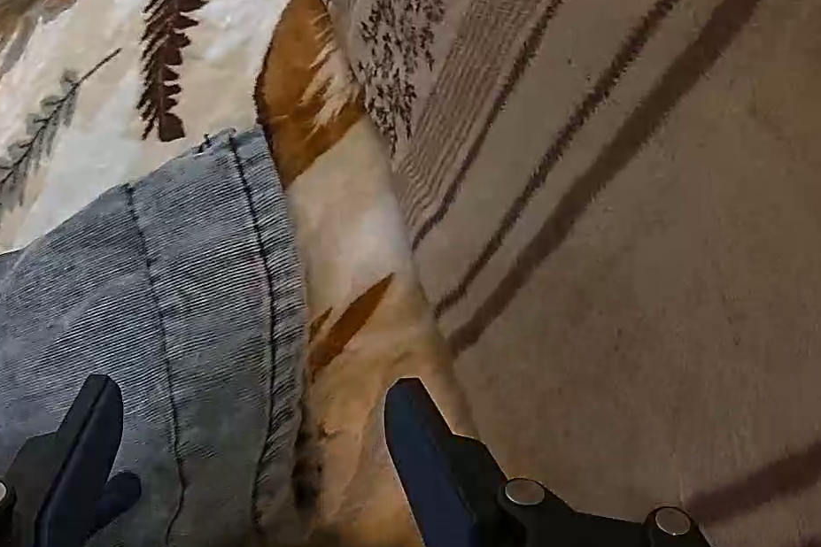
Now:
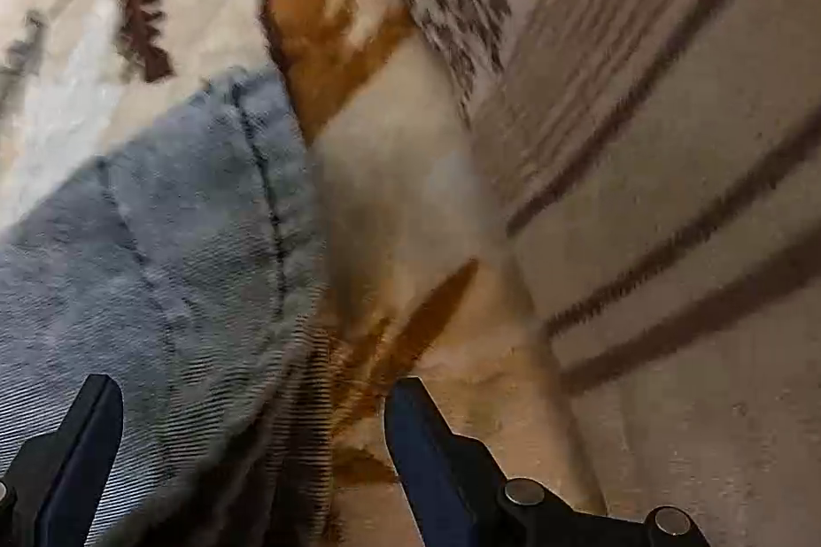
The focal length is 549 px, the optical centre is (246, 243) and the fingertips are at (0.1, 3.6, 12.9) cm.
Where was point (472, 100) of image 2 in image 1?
[394, 159]
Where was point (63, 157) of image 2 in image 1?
[86, 192]
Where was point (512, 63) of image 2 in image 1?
[417, 130]
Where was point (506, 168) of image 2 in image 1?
[412, 203]
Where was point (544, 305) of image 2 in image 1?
[433, 296]
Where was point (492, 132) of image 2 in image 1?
[406, 180]
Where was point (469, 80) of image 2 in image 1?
[393, 145]
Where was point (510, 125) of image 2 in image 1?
[416, 173]
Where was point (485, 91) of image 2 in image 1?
[402, 152]
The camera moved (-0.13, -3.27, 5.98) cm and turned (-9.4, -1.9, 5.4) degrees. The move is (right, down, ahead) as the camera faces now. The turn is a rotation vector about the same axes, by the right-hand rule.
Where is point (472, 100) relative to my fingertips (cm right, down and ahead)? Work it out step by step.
In image 1: (394, 159)
Lens distortion: too large to triangulate
Depth ≈ 13.7 cm
Right of the camera ≈ 6.2 cm
Down from the camera ≈ -3.9 cm
From the fingertips = (right, down, depth) − fingertips = (6.2, -3.9, 13.7) − (0.1, 3.6, 12.9) = (6.1, -7.5, 0.8) cm
Would closing now pinch that exact spot? no
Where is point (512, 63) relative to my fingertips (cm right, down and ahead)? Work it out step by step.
In image 1: (417, 130)
Lens distortion: too large to triangulate
Depth ≈ 11.3 cm
Right of the camera ≈ 6.2 cm
Down from the camera ≈ -4.2 cm
From the fingertips = (right, down, depth) − fingertips = (6.2, -4.2, 11.3) − (0.1, 3.6, 12.9) = (6.1, -7.8, -1.6) cm
Would closing now pinch that exact spot? no
